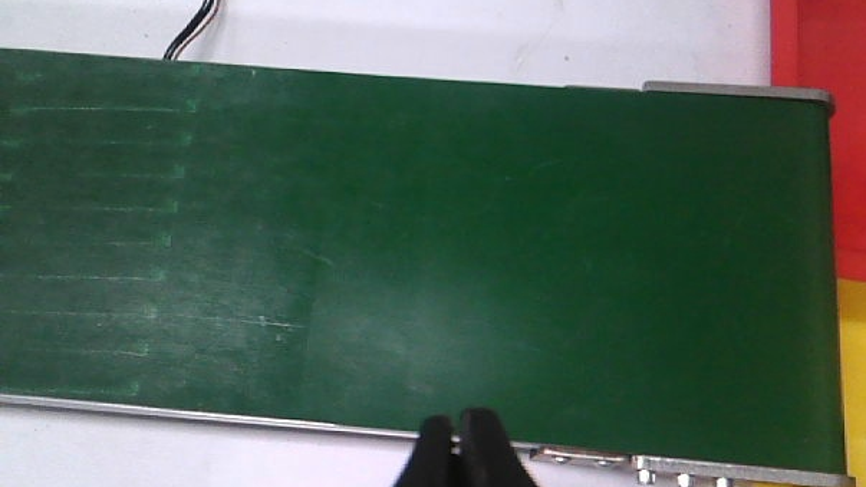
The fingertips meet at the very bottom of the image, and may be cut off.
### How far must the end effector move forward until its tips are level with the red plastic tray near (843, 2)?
31.5 centimetres forward.

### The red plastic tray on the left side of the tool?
No.

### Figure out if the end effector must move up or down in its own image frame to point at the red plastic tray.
Camera frame says up.

